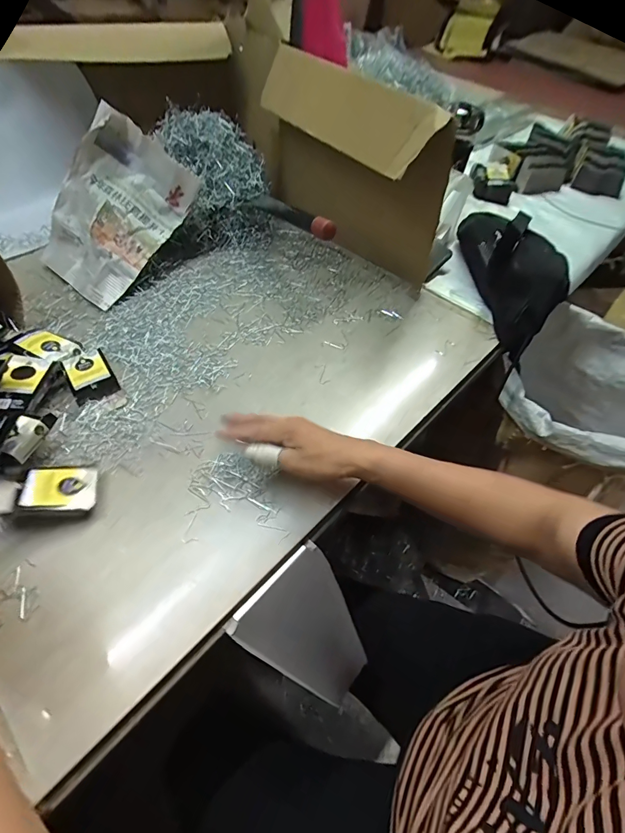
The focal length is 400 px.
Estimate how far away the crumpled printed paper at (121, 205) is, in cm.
62.5
